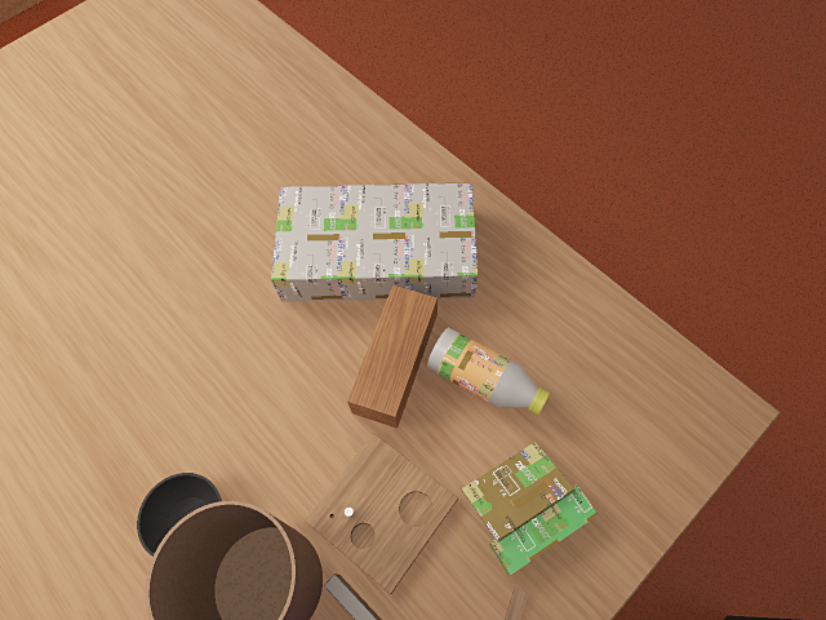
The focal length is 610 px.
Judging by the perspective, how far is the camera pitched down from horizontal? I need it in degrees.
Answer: 65 degrees
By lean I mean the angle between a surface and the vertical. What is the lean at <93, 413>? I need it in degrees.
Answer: 90 degrees
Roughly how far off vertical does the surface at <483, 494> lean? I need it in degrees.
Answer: 70 degrees
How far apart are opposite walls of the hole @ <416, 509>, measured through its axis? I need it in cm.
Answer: 3.8cm
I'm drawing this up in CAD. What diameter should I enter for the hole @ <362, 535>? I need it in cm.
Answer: 2.7cm
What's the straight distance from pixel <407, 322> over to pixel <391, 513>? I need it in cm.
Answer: 21.5cm
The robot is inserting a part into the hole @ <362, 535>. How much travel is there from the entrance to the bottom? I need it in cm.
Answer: 1.0cm
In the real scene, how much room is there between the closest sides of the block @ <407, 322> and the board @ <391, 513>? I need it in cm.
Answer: 1.6cm
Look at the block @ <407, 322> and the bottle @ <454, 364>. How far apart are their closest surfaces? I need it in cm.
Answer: 1.2cm
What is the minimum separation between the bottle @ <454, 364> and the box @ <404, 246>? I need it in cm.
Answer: 5.5cm
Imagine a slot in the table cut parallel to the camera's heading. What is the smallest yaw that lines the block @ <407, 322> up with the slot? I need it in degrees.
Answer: 22 degrees
